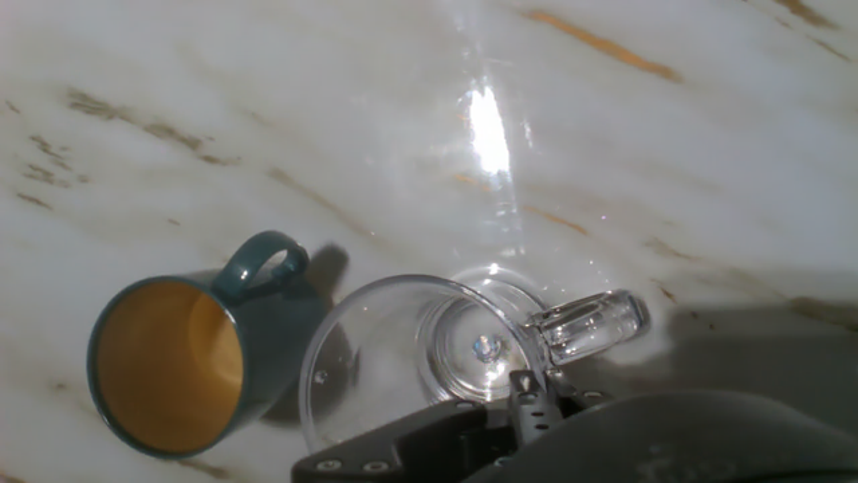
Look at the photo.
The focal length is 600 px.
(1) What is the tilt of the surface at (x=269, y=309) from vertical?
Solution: 2°
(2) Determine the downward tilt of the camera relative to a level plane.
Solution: 77°
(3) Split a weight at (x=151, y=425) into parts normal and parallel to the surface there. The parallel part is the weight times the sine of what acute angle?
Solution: 90°
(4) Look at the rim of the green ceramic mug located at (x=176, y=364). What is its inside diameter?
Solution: 80 mm
